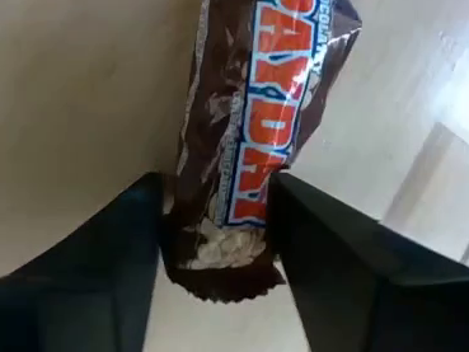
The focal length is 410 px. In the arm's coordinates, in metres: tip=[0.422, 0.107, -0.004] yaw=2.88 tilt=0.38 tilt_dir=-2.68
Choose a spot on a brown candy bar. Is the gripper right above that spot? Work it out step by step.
Brown candy bar: pixel (266, 89)
Going straight down, the gripper lands at: (228, 199)
Error right in the image ≈ -0.004 m
Error up in the image ≈ 0.029 m
Image right, in the arm's axes = (cos(yaw), sin(yaw)) = (cos(2.88), sin(2.88)) = (-0.966, 0.259)
Image up, in the arm's axes = (-sin(yaw), cos(yaw)) = (-0.259, -0.966)
Move = error right × image right + error up × image up = -0.004 × (-0.966, 0.259) + 0.029 × (-0.259, -0.966) = (-0.004, -0.029) m
New position = tip + move = (0.422, 0.107) + (-0.004, -0.029) = (0.418, 0.078) m
Length of the move = √((-0.004)² + (-0.029)²) = 0.029 m
Lined up (within 0.02 m)? 0.029 ≥ 0.02, so no
